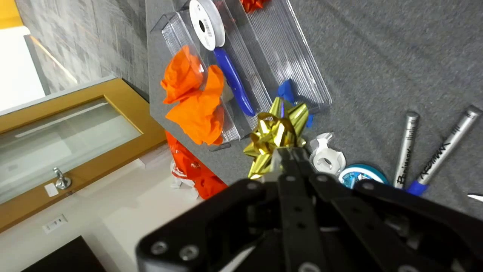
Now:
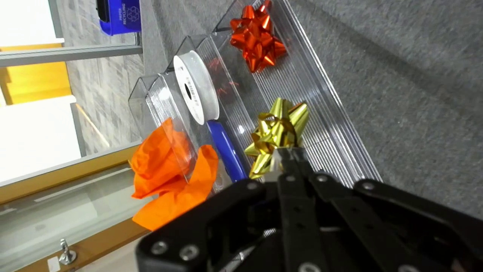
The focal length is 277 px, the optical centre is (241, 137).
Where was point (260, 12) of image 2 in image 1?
out of view
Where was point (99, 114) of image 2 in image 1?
[61, 48]
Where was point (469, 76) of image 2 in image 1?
[367, 19]
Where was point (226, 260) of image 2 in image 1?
on the gripper
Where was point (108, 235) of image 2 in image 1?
[97, 164]
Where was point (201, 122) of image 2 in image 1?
[211, 48]
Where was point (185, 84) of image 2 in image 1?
[200, 21]
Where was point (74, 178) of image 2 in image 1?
[51, 113]
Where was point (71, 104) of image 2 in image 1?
[25, 36]
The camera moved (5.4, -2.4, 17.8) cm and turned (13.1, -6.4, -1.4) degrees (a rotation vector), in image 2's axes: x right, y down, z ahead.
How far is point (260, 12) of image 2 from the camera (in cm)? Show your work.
Same point in image 1: out of view, so can't triangulate
Depth: about 28.6 cm
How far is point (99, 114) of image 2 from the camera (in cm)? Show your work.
Same point in image 1: (61, 48)
Lens distortion: small
Without the rotation = (61, 48) rotated by (-13.1, 6.4, 1.4) degrees = (110, 114)
Disparity in x = 110 - 99 = 11 px
Pixels from centre = 110 - 241 = -131 px
Depth = (focal length * move right - pixels from centre * move ahead) / disparity = (277 * 5.4 - (-131) * 17.8) / 11 = (1495.8 - (-2331.8)) / 11 = 3827.6 / 11 = 348.0 cm
